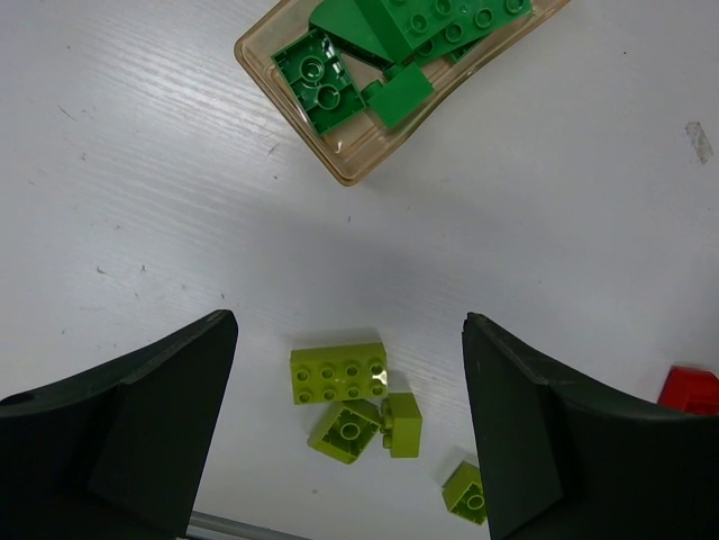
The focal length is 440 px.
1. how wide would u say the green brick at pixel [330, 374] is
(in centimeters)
Around 3.5 centimeters, I'd say.
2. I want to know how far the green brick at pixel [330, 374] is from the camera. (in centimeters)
It's 28.7 centimeters away.
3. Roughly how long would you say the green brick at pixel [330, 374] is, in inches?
Best guess, 2.4 inches.
